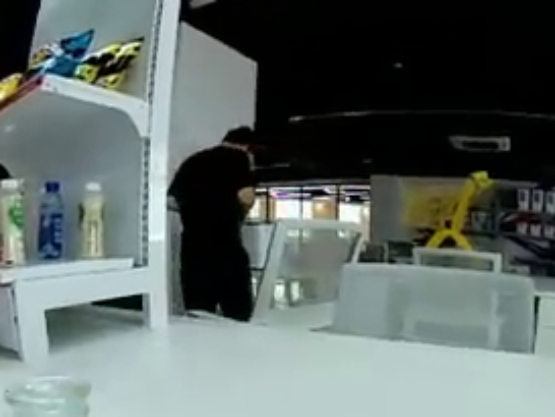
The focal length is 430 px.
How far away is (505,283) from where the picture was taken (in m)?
0.824

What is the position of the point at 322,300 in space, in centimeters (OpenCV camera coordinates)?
(16.1, 32.7, 151.0)

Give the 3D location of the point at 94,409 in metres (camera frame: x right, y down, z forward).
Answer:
(-0.239, 0.244, 0.468)

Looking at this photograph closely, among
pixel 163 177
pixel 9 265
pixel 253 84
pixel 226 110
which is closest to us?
pixel 9 265

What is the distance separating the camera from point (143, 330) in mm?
931

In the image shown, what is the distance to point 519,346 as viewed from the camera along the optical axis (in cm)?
76.8

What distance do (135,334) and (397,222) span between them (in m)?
5.821

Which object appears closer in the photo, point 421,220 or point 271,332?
point 271,332

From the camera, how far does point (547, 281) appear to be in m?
2.280

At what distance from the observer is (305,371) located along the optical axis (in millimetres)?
651

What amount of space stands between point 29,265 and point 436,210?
7.196ft

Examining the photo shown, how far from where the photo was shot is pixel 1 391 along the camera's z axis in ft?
1.655

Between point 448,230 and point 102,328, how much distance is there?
1933 millimetres

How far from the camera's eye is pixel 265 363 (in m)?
0.690

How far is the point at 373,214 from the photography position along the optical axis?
21.135 ft

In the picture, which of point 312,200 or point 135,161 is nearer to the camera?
point 135,161

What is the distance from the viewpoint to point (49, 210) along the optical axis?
3.469ft

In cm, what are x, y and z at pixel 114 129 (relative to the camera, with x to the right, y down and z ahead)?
(-38.0, -20.4, 96.4)

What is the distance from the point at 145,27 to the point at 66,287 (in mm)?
676

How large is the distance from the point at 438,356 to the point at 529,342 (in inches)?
9.28

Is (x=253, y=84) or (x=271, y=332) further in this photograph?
(x=253, y=84)

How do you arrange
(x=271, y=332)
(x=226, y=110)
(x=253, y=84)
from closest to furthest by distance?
(x=271, y=332)
(x=226, y=110)
(x=253, y=84)

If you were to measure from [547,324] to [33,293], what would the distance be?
210.0 centimetres
